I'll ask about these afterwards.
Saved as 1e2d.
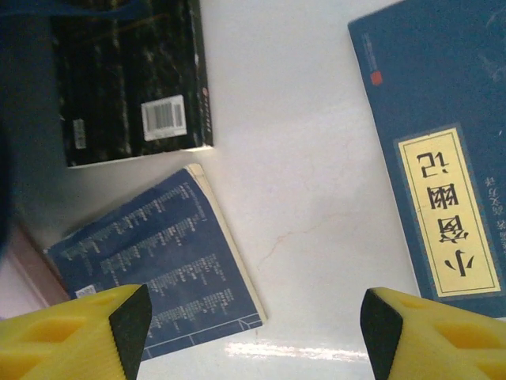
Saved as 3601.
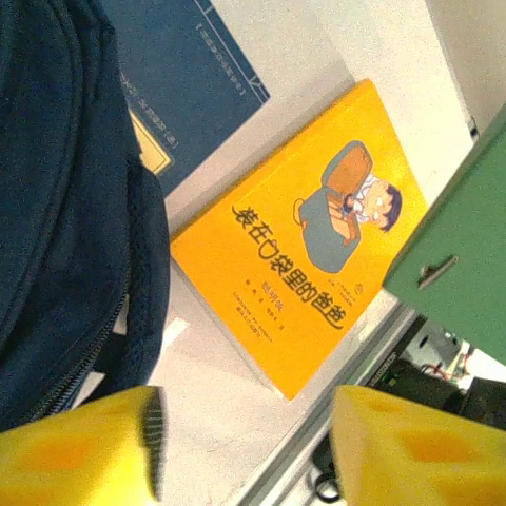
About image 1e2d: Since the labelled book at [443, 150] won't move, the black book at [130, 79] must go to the right in the image to meet it.
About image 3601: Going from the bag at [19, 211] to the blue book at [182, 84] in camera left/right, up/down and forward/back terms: 7.1 cm to the right, 8.2 cm up and 5.3 cm forward.
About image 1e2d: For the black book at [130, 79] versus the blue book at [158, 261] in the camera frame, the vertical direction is up.
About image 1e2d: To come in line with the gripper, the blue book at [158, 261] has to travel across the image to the right.
